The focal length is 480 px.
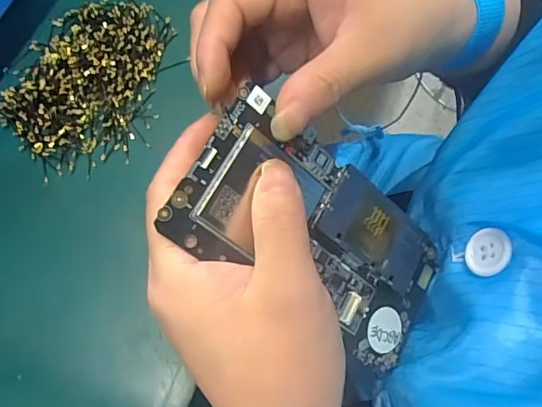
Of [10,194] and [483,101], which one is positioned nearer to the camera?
[483,101]

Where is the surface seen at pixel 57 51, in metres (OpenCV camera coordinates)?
(-0.139, -0.099, 0.310)

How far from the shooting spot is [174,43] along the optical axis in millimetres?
327

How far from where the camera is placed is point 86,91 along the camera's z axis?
0.308 meters

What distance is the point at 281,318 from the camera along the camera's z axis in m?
0.148

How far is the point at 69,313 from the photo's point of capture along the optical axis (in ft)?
0.901

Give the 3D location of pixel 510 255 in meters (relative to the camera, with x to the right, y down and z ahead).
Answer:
(0.092, 0.020, 0.184)

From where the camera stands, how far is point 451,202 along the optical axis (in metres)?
0.219

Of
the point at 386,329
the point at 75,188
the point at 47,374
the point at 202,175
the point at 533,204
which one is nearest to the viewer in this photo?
the point at 202,175

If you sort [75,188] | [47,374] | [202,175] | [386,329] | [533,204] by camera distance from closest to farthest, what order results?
[202,175] → [533,204] → [386,329] → [47,374] → [75,188]

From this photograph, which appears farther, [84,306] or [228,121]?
[84,306]

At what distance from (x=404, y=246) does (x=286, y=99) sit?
8.9 cm

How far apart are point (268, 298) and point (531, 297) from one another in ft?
0.323

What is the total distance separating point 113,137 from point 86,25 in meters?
0.084

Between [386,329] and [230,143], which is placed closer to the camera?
[230,143]

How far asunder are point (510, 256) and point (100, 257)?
0.216 meters

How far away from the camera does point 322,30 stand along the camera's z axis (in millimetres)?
190

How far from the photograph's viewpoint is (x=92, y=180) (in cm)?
29.9

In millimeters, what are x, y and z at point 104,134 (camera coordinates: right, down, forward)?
(-107, -44, 306)

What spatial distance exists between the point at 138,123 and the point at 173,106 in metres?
0.025

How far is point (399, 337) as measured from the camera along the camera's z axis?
214mm

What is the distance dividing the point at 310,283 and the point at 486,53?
0.160 m

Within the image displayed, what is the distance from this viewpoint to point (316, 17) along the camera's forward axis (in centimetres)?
18.5
